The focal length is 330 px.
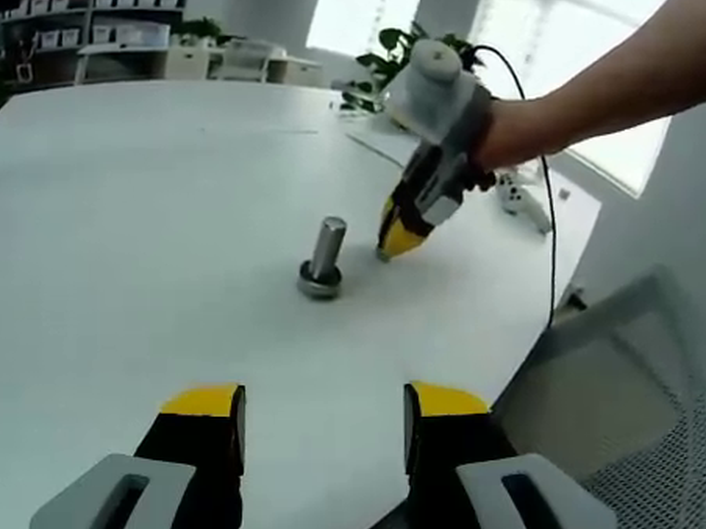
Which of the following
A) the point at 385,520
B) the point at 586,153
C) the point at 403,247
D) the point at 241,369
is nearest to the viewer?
the point at 385,520

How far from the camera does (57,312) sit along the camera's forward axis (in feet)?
0.549

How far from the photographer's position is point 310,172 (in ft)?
1.602

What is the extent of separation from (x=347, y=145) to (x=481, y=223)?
1.040 ft

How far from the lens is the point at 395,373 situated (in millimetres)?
237

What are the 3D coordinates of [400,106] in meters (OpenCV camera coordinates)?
(0.039, -0.120, 0.231)

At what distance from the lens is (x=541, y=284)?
427 mm

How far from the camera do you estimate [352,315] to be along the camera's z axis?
0.894 feet

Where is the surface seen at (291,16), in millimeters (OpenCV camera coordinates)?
(-857, -3799, 3956)

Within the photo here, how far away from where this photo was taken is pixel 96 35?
2727mm

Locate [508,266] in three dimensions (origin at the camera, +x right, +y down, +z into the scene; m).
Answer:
(0.224, 0.005, 0.438)

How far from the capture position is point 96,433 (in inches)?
4.96

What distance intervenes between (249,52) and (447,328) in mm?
3143

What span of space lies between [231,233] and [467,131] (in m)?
0.236

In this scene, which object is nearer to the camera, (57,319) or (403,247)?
(57,319)

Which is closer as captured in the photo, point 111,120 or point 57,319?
point 57,319

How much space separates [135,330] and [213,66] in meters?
3.153

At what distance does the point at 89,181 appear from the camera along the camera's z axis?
0.979 ft

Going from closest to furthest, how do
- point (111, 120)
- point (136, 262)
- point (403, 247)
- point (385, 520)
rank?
point (385, 520)
point (136, 262)
point (403, 247)
point (111, 120)

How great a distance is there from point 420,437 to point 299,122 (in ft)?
2.469

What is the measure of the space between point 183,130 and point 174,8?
5.105m

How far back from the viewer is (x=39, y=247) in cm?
19.9

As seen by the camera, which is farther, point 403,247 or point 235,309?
point 403,247
